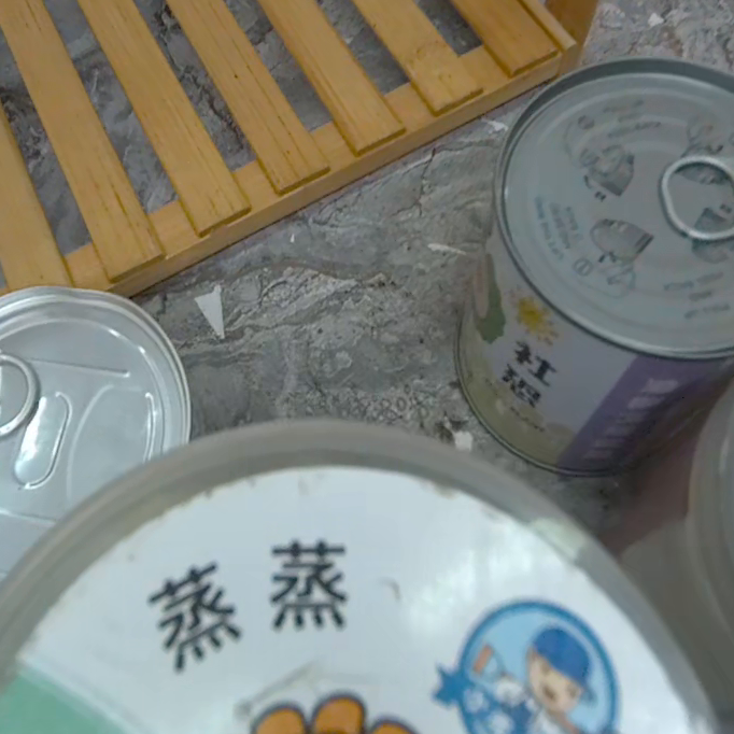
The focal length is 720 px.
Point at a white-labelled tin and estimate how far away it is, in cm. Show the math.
Pixel: (672, 226)
Opposite edges: (517, 125), (727, 375)
Apparent size = √((727 - 517)² + (375 - 125)²) = 326 px
Physical size ≈ 7.0 cm
Distance = focal length · physical size / apparent size = 720 · 7.0 / 326 = 15.5 cm
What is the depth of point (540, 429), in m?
0.199
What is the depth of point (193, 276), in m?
0.254
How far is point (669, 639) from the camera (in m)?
0.074
